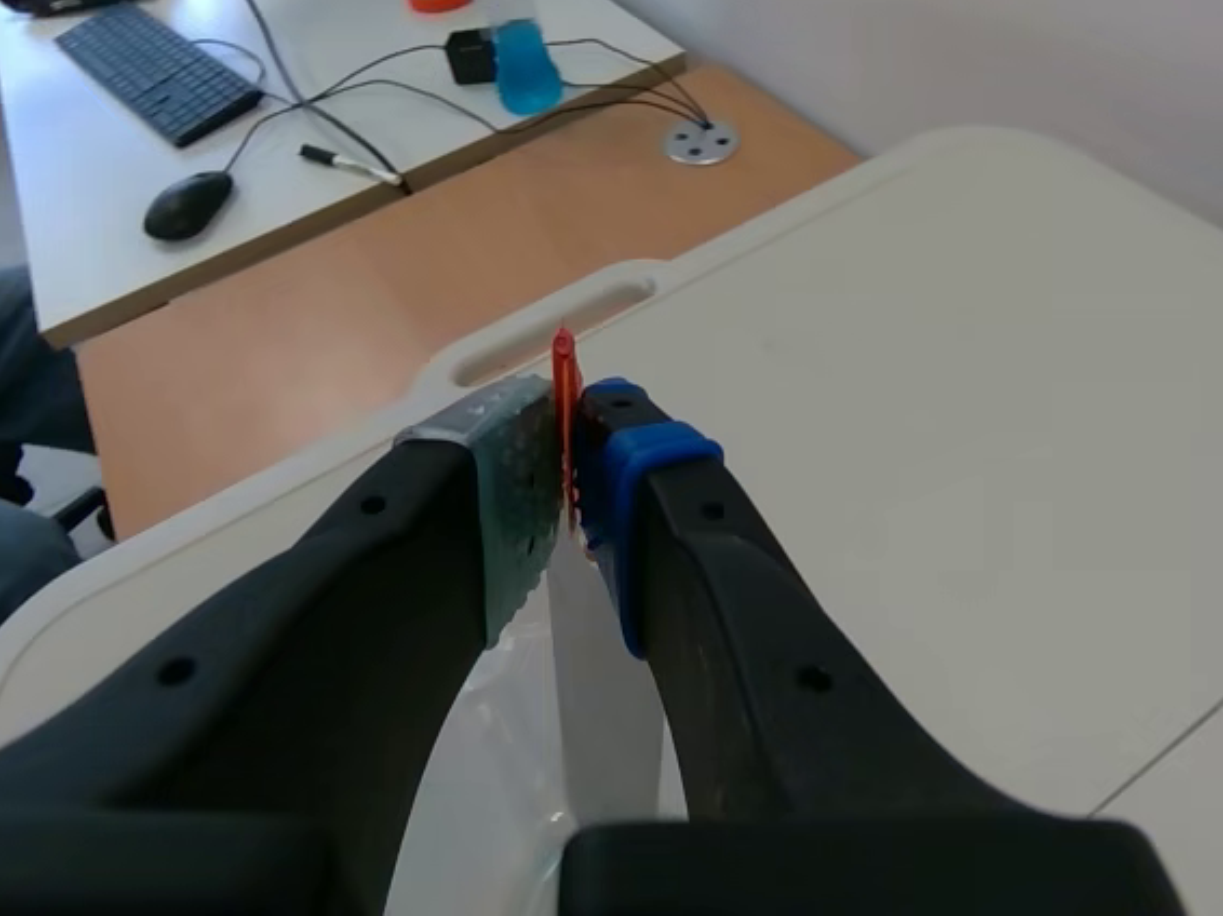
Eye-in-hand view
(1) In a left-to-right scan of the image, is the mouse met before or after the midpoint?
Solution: before
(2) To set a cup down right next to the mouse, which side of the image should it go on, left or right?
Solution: left
